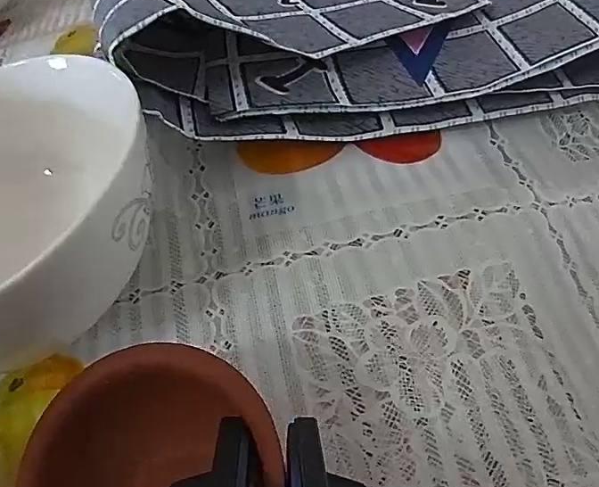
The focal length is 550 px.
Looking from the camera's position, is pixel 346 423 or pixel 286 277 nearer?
pixel 346 423

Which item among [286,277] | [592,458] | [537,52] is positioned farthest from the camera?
[537,52]

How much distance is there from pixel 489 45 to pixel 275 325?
156 mm

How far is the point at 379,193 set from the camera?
20.4cm

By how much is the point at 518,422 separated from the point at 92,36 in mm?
308

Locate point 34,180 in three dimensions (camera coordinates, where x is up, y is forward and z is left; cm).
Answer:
(2.6, 19.6, 10.2)

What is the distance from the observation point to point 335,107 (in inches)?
8.26

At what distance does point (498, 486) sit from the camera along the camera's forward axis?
0.130 meters

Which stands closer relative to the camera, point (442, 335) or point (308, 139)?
point (442, 335)

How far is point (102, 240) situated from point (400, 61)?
0.152 metres

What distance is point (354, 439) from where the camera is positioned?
0.469 ft

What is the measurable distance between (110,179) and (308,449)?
82 millimetres

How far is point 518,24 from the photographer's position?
0.736ft

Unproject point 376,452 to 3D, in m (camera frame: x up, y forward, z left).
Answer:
(-0.055, 0.139, -0.021)

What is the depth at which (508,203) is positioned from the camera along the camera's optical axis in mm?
194

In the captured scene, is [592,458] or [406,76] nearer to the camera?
[592,458]

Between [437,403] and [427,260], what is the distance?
2.02 inches

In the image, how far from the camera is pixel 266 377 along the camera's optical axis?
0.159 metres

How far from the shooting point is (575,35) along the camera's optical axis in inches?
7.96

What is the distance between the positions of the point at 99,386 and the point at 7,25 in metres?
0.373

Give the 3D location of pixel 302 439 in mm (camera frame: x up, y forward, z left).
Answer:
(-39, 105, -1)

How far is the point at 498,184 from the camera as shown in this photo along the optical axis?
0.201 m

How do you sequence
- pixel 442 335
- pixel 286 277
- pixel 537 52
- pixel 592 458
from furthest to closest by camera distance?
pixel 537 52 > pixel 286 277 > pixel 442 335 > pixel 592 458
